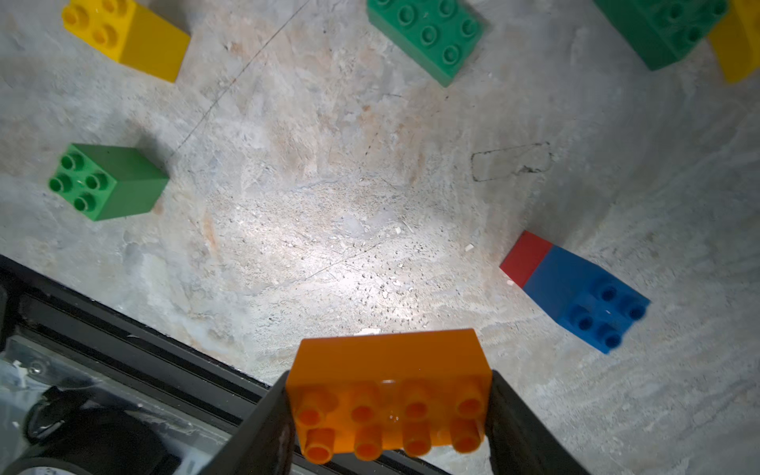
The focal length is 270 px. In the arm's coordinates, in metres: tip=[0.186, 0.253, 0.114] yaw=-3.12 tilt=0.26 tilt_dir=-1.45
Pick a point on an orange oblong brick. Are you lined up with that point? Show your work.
Orange oblong brick: at (386, 361)
Where the gripper would land: (388, 386)
Offset right in the picture ≈ -0.001 m
Offset up in the picture ≈ 0.014 m
Picture right, in the arm's axes = (cos(yaw), sin(yaw)) = (cos(-3.12), sin(-3.12)) = (-1.000, -0.022)
Picture up, in the arm's axes = (-sin(yaw), cos(yaw)) = (0.022, -1.000)
Move = offset right × picture right + offset up × picture up = -0.001 × (-1.000, -0.022) + 0.014 × (0.022, -1.000) = (0.001, -0.014) m
New position = tip + move = (0.186, 0.253) + (0.001, -0.014) = (0.187, 0.239) m
Length of the move = √(0.001² + (-0.014)²) = 0.014 m
Lined up (within 0.02 m)? 0.014 < 0.02, so yes
